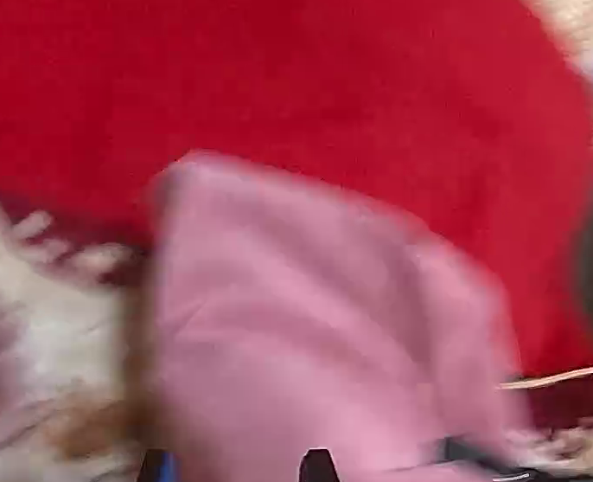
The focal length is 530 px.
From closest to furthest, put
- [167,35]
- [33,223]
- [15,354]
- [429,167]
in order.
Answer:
[15,354]
[33,223]
[167,35]
[429,167]

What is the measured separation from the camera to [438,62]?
595 mm

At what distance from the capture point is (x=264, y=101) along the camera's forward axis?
475mm

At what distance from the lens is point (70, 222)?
322 millimetres

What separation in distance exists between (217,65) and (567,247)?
647 mm

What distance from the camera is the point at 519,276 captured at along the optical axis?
0.70 m

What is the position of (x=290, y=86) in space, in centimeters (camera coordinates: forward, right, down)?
(49.1, -0.3, -14.8)

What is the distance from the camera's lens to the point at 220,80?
0.45 metres

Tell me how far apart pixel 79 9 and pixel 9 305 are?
0.27 m

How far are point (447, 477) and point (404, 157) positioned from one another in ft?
1.38

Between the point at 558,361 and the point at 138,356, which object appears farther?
the point at 558,361

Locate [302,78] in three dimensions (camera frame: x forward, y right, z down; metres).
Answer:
(0.498, 0.008, -0.158)

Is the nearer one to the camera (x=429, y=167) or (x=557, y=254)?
(x=429, y=167)

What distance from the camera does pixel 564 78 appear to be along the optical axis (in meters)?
0.77

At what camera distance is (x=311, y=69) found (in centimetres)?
50.5

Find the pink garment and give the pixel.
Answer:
[307,356]

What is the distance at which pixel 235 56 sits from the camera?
0.46 metres

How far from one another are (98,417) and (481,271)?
1.731ft
